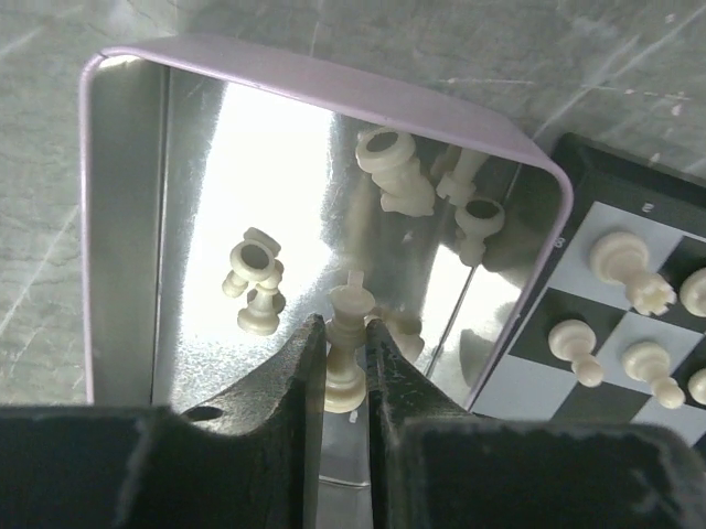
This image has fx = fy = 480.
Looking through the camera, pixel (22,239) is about 183mm away.
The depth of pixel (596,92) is 145mm.
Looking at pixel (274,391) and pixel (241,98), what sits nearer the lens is pixel (274,391).
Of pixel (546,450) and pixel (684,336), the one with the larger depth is pixel (684,336).
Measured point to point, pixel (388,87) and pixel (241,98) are 49mm apart.
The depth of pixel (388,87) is 132mm.
